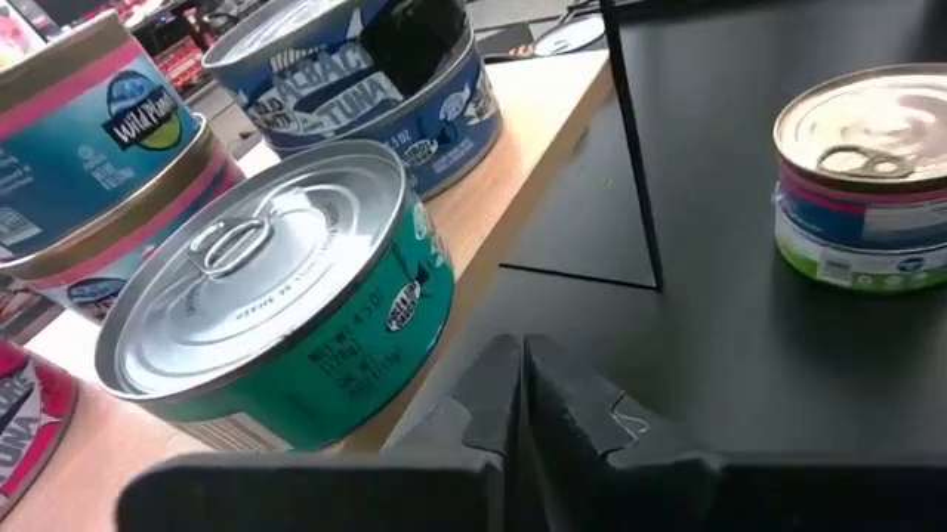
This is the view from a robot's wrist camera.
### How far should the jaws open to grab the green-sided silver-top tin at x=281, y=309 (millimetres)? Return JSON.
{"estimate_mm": 71}

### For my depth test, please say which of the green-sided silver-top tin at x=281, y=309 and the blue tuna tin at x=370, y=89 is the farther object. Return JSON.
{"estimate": "blue tuna tin"}

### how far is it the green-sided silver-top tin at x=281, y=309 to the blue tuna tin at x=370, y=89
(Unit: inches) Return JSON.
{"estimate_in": 2.9}

